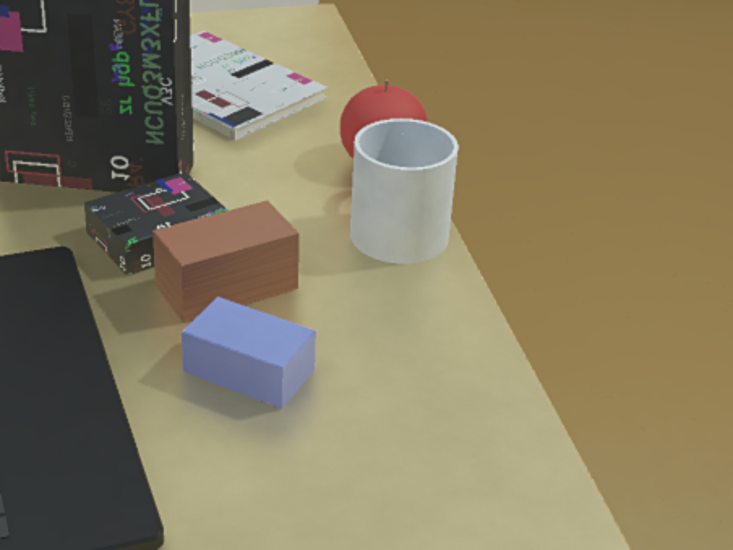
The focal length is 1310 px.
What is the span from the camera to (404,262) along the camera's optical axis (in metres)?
1.003

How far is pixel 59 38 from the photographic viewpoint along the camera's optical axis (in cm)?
99.1

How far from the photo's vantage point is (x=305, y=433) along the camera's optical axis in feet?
2.757

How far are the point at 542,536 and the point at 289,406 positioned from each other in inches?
7.31

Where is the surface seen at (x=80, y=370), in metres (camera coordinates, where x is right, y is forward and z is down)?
(-0.189, 0.860, 0.063)

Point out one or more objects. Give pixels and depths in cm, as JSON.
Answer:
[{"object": "box", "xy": [226, 258], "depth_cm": 91.7}, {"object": "block", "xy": [248, 351], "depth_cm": 85.0}]

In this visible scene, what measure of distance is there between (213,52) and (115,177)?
0.253 meters

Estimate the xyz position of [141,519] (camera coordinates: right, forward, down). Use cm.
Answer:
(-13.0, 75.5, 14.1)

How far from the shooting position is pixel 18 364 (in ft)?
2.829

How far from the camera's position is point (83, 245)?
3.284ft

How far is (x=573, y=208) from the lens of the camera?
2.757 metres

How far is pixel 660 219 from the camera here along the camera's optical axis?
2737mm

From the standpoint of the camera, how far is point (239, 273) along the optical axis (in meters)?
0.930
